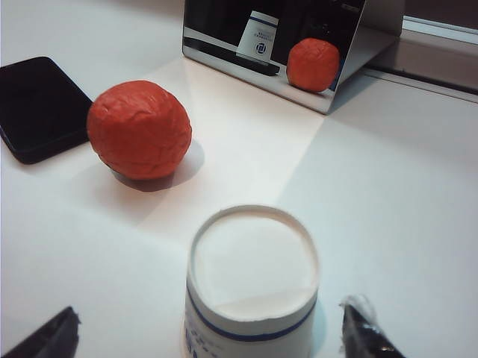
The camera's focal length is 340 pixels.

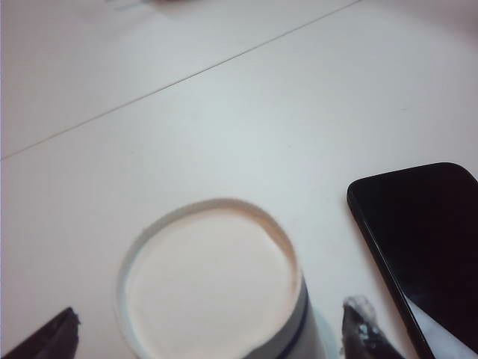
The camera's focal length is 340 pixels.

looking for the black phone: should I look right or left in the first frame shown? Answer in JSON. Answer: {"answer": "left"}
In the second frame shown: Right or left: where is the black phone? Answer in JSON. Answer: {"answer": "right"}
